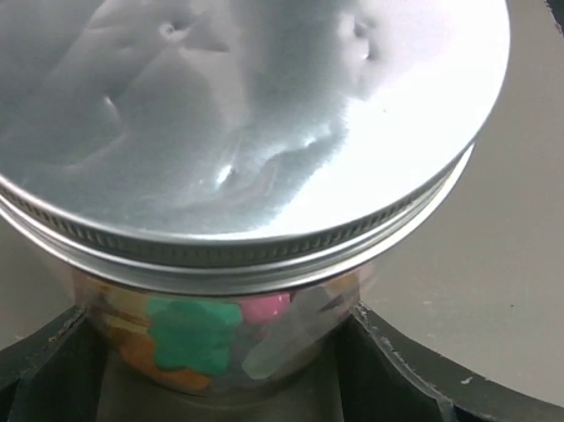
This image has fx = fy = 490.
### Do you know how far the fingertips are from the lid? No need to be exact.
Around 10 cm to the lid.

